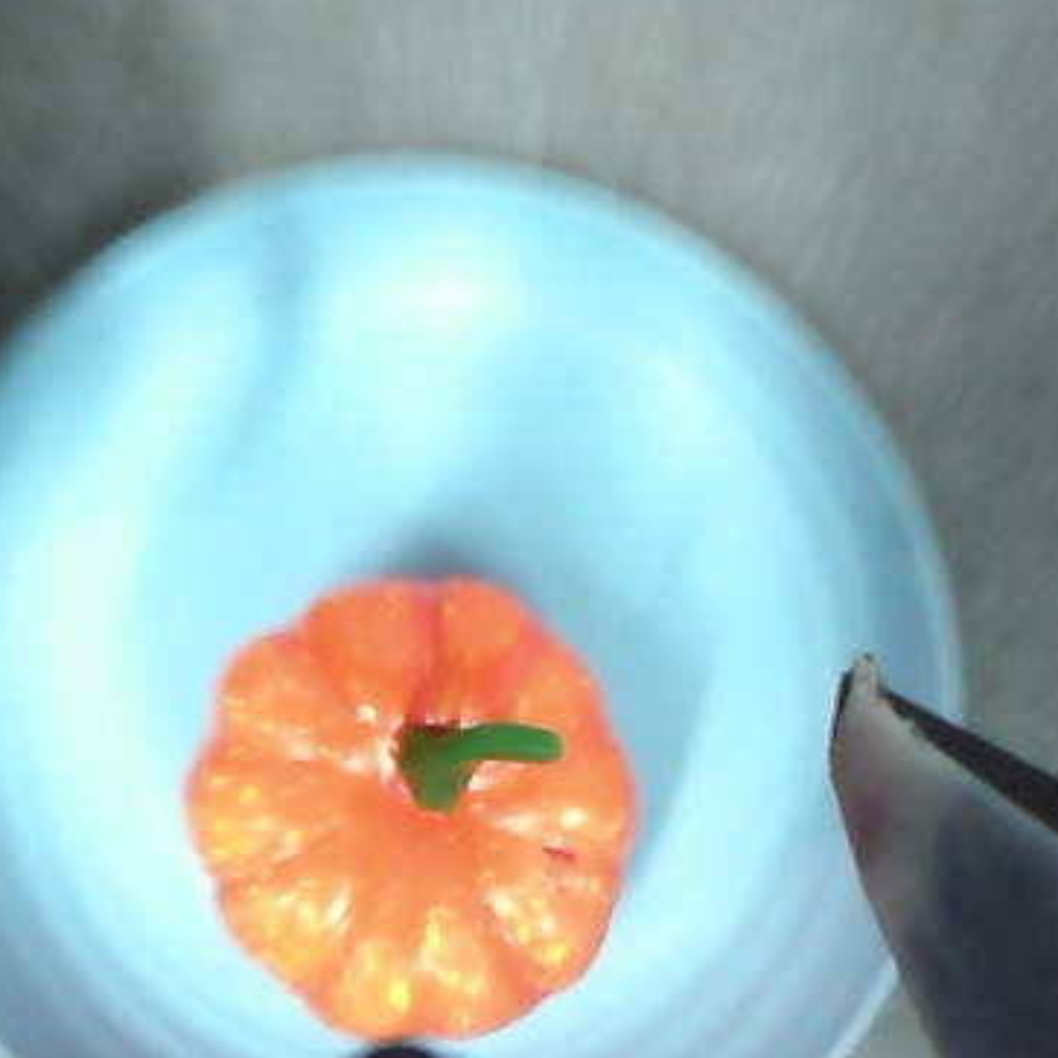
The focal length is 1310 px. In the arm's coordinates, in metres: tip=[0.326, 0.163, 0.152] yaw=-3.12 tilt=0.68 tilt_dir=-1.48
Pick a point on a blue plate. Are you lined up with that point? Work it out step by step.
Blue plate: at (359, 368)
Where the gripper would land if lowered vertically: (399, 765)
Error right in the picture: about -0.011 m
Error up in the picture: about 0.086 m
Picture right, in the arm's axes = (cos(yaw), sin(yaw)) = (cos(-3.12), sin(-3.12)) = (-1.000, -0.022)
Picture up, in the arm's axes = (-sin(yaw), cos(yaw)) = (0.022, -1.000)
Move = error right * picture right + error up * picture up = -0.011 * (-1.000, -0.022) + 0.086 * (0.022, -1.000) = (0.013, -0.086) m
Target = tip + move = (0.326, 0.163) + (0.013, -0.086) = (0.339, 0.077) m
Distance to move = sqrt(0.013^2 + (-0.086)^2) = 0.087 m
Lined up (within 0.02 m)? 0.087 >= 0.02, so no
